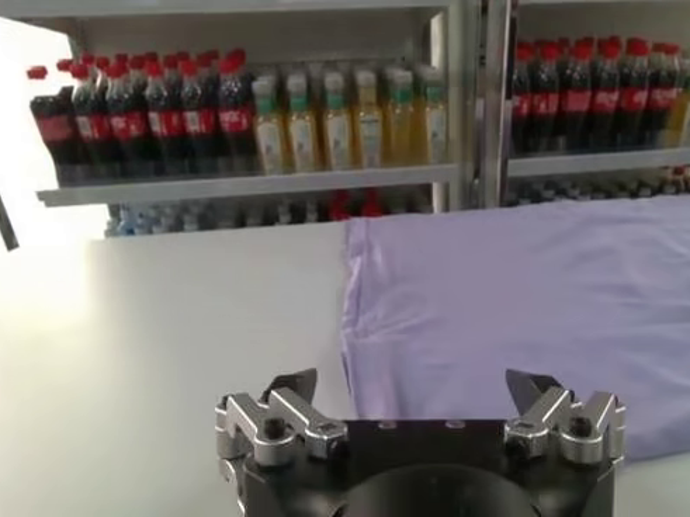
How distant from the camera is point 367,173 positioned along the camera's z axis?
1.02m

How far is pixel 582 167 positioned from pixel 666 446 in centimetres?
98.1

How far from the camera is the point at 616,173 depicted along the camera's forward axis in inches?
52.25

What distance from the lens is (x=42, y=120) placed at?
98.3 centimetres

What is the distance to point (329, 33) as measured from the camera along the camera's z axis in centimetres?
124.9

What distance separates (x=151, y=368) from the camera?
311 mm

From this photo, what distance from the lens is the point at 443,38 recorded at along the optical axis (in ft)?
3.96

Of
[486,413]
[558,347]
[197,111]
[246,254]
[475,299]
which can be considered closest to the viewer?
[486,413]

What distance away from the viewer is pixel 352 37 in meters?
1.26

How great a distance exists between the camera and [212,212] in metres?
1.27

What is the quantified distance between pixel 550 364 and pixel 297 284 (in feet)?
0.70

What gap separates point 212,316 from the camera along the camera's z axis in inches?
14.32

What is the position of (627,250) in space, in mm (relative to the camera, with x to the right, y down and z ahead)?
(267, -7, 415)

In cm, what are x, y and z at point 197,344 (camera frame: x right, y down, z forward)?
(-10.2, 6.0, 33.2)

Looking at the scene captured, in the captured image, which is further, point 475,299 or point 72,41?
point 72,41

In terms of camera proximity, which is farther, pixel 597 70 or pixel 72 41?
pixel 72 41

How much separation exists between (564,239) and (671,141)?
2.886 ft

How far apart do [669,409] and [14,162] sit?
1.85 metres

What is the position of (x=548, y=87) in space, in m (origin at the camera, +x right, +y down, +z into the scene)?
(0.455, -0.380, 1.001)

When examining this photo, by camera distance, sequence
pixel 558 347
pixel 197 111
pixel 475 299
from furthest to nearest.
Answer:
pixel 197 111 → pixel 475 299 → pixel 558 347

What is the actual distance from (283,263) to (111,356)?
16.5cm

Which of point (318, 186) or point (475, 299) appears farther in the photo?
point (318, 186)

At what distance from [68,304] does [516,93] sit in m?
0.94
